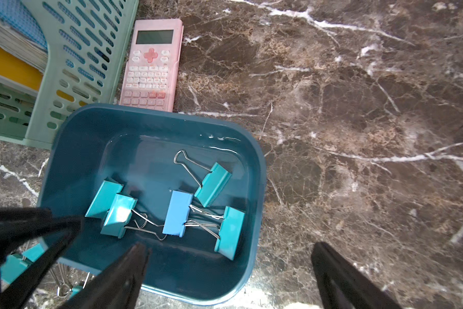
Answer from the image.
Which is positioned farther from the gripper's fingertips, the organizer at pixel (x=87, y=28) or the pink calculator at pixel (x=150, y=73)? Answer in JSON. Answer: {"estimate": "organizer"}
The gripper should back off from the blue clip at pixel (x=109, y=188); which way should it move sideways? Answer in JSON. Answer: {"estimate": "right"}
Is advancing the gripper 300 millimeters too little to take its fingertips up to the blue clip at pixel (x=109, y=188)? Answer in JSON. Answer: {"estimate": false}
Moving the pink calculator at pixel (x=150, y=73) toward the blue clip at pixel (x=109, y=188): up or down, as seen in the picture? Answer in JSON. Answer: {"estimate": "down"}
